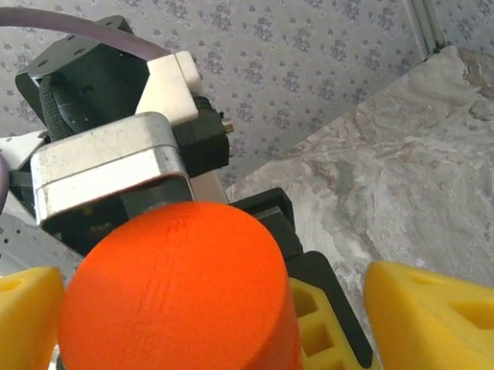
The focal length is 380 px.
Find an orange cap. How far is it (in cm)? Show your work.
Pixel: (184, 289)
Opposite edges: (69, 286), (288, 286)
Apparent size = 288 - 69 = 219 px
True size ≈ 4.7 cm
Depth = focal length * true size / apparent size = 380 * 4.7 / 219 = 8.2 cm
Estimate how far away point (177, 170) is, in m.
0.101
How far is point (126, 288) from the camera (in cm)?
7.7
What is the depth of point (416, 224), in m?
0.505
